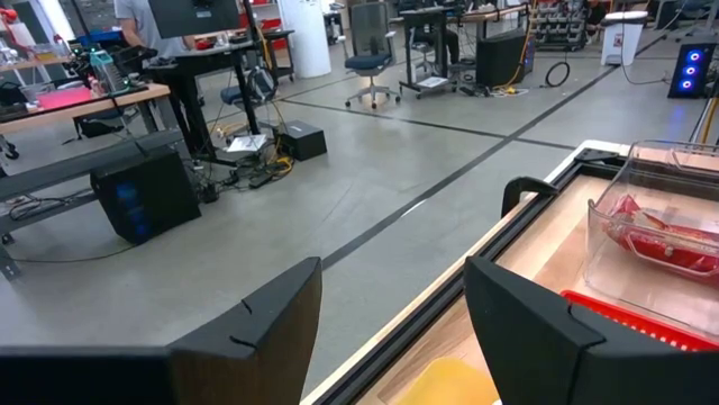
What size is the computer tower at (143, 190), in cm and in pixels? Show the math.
Physical span ~ 48.7 cm
Edges: (130, 160), (161, 232)
Apparent span = sqrt((161 - 130)**2 + (232 - 160)**2) = 78 px
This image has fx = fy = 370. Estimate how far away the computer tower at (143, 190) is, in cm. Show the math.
Depth = focal length * physical span / apparent span = 370 * 48.7 / 78 = 231.0 cm
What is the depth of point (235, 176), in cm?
293.3
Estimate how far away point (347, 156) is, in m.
3.08
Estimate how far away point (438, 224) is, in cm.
205.4
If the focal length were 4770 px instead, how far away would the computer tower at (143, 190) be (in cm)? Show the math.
Depth = focal length * physical span / apparent span = 4770 * 48.7 / 78 = 2978.2 cm
